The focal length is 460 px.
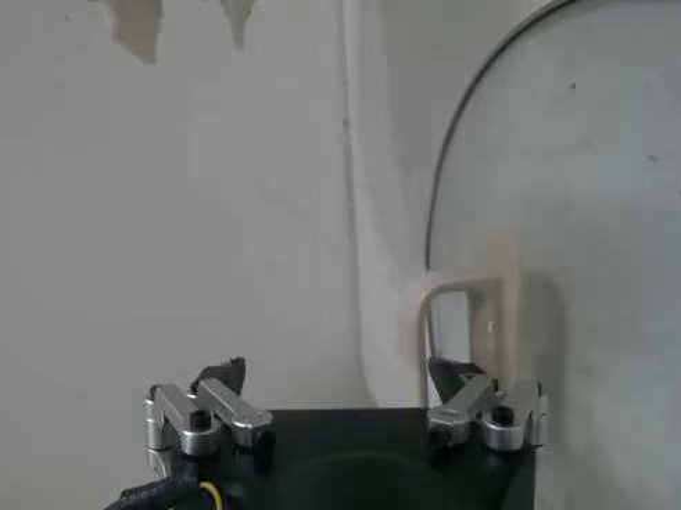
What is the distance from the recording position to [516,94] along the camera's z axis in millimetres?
222

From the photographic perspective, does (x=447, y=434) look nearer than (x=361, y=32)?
Yes

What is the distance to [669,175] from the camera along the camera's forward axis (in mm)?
149

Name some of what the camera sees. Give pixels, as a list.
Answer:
- handle (493, 327)

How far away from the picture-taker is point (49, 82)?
50.7 cm

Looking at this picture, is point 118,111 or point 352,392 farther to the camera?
point 352,392

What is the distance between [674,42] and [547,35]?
6.2cm

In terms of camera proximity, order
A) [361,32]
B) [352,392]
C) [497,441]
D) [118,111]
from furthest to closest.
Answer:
[352,392] → [118,111] → [361,32] → [497,441]

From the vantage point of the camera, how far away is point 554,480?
0.221 meters

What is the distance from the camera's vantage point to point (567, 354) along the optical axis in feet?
0.666

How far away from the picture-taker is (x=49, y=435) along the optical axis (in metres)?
0.592

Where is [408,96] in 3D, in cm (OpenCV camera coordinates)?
(5.3, -12.5, 36.4)

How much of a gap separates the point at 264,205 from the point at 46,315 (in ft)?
1.027

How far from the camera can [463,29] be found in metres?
0.265

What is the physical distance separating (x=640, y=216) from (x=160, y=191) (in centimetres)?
51.9

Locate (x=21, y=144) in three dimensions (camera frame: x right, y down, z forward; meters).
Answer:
(-0.378, -0.130, 0.514)

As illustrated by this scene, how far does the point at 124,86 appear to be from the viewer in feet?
1.720

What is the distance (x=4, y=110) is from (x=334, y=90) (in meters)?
0.391
